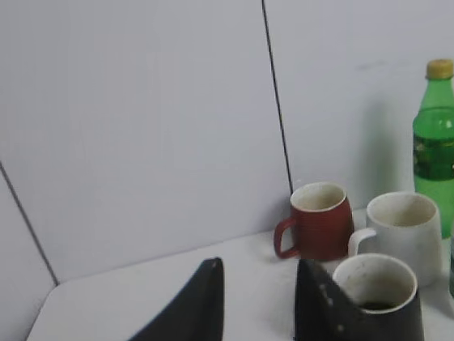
Advance the TCP 10 centimetres along its approach direction: would it remain short of the dark grey mug @ <379, 283>?
yes
Sideways move to line up with the dark grey mug @ <379, 283>, please. Tell me briefly.
13.6 centimetres to the right to line up with the dark grey mug @ <379, 283>.
